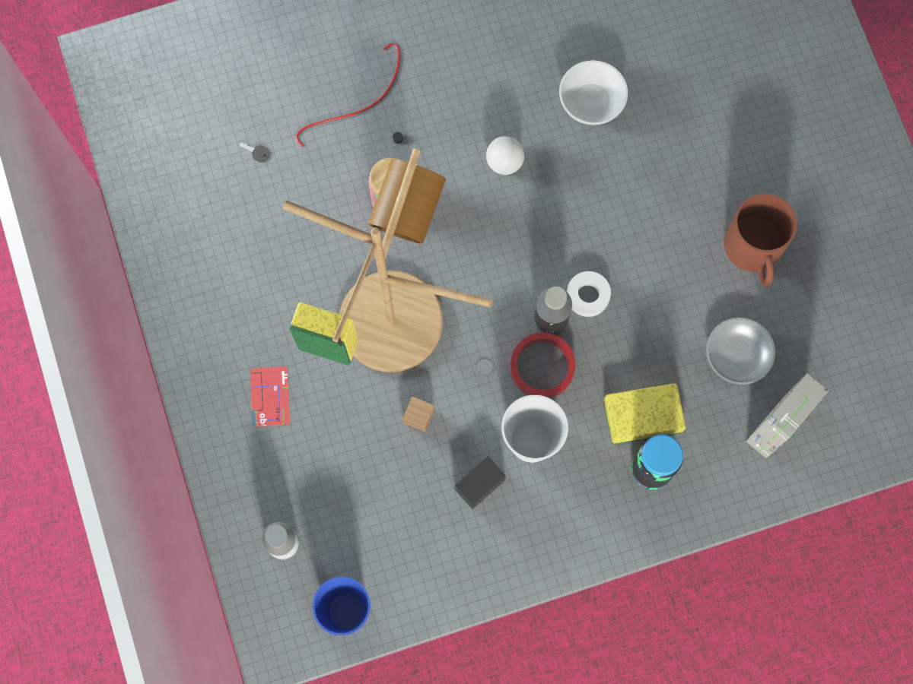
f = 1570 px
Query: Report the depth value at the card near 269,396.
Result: 227 cm.
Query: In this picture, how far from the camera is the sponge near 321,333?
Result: 190 cm.
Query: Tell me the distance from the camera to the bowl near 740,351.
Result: 228 cm.
